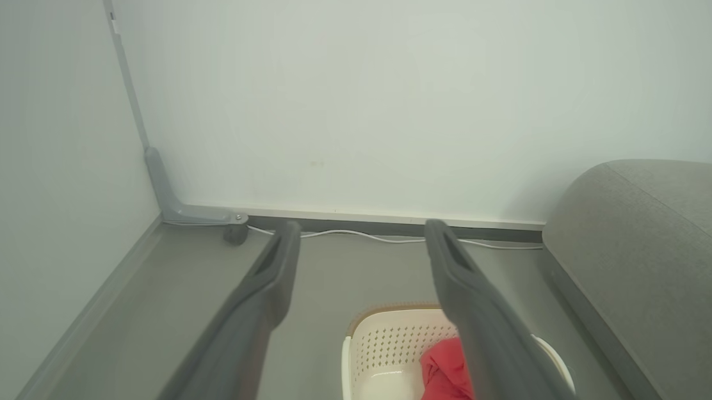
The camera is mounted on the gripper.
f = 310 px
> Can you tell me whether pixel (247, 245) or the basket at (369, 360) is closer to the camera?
The basket at (369, 360)
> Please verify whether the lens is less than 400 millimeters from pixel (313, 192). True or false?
False
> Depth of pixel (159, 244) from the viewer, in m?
0.812 meters
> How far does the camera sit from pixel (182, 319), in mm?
631 millimeters
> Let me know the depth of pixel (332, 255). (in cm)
81.4 centimeters
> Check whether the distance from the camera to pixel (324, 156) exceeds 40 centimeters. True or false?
True
